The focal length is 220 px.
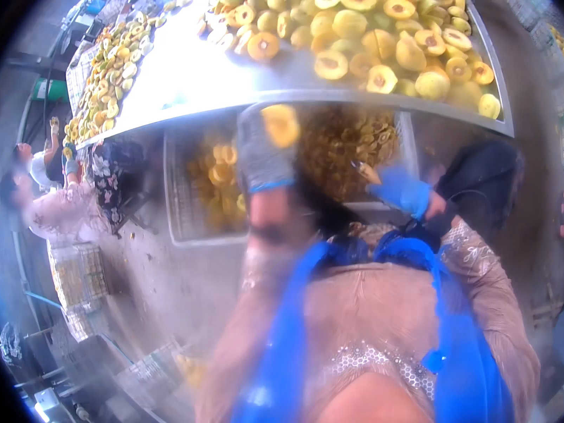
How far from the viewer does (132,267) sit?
54.70 inches

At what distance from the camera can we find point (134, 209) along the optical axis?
122.3cm

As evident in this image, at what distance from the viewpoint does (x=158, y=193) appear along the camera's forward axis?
1076 millimetres

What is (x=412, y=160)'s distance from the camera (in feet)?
1.46

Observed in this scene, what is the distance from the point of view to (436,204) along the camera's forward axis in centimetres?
27.7

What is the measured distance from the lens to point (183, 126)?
0.76 m

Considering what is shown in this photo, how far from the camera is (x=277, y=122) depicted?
283 millimetres

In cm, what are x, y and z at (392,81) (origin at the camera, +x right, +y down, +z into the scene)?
(19.6, -24.3, 30.8)

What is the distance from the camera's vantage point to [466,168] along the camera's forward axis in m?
0.30

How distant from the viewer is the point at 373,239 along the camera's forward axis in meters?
0.36
